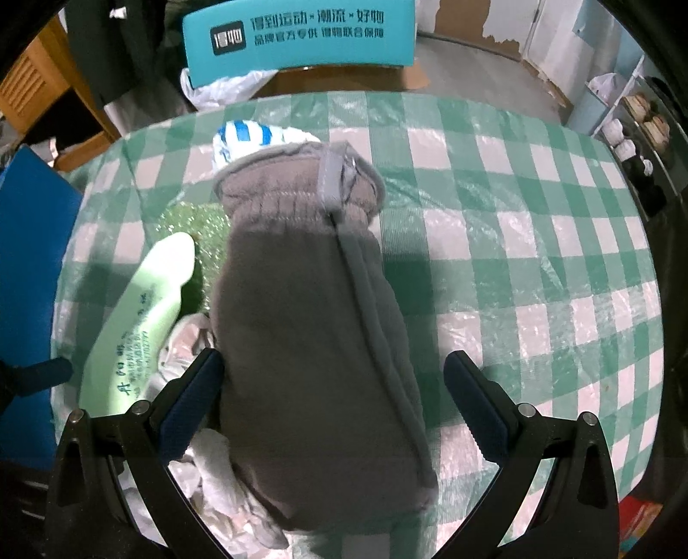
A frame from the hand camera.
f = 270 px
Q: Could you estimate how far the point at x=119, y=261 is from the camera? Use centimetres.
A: Approx. 15.7 centimetres
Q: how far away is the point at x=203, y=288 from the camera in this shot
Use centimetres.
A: Approx. 14.6 centimetres
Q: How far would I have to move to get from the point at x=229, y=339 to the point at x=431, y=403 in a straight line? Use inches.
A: Approx. 4.5 inches
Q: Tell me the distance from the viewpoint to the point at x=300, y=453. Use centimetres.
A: Approx. 8.4 centimetres
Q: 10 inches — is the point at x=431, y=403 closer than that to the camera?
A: Yes
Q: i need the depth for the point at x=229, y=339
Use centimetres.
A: Approx. 10.2 centimetres
